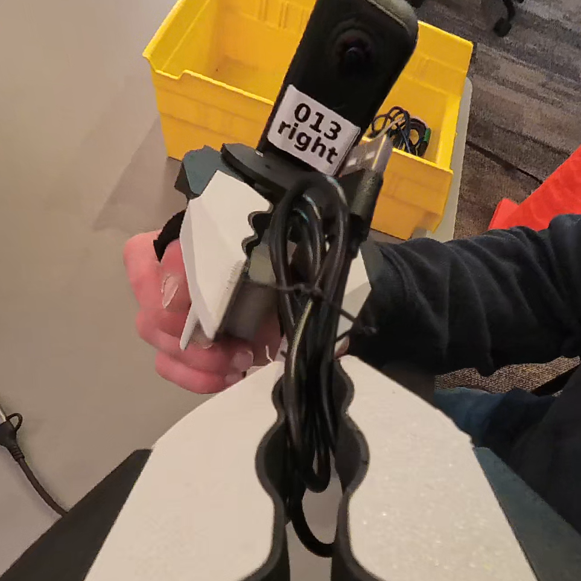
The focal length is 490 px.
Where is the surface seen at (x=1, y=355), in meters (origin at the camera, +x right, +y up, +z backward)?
(-0.224, -0.057, -0.385)

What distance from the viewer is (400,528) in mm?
69

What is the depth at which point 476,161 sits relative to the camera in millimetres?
1884

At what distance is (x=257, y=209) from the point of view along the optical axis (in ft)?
0.66

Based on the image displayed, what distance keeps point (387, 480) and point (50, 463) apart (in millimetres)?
337

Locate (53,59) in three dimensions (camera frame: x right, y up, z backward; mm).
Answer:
(-250, 228, -604)

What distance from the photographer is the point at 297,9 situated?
60.9 cm

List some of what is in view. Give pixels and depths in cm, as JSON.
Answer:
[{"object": "grey table", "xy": [15, 175], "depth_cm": 49.7}, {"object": "yellow bin", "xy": [228, 31], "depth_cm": 63.8}]

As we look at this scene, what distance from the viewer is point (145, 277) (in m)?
0.24

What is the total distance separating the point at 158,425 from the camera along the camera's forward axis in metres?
0.37

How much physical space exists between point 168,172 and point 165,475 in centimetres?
48.7

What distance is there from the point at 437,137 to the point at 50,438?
1.760ft

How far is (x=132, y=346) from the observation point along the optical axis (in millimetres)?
410

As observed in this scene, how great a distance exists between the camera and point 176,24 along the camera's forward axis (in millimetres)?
510
